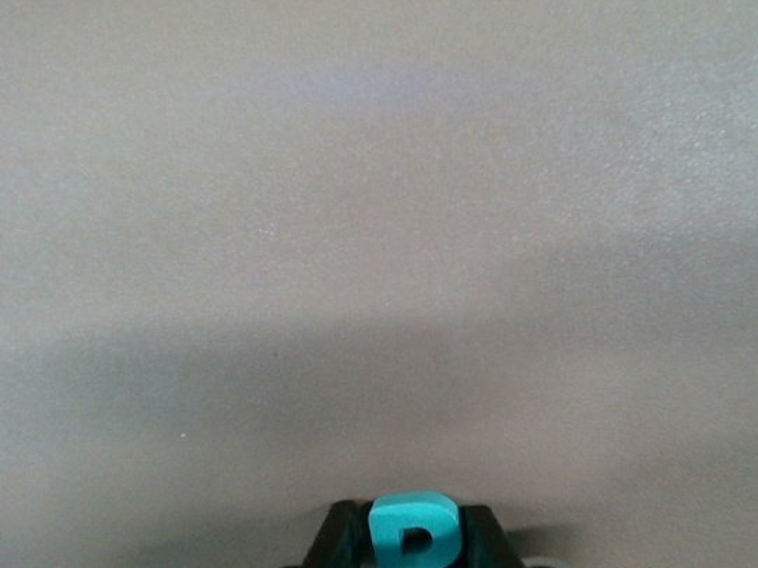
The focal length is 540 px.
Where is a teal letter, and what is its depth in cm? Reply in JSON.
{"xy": [411, 567], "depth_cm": 14.9}
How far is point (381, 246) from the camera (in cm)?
14.8
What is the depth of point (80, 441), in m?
0.163
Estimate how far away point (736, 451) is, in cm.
14.8
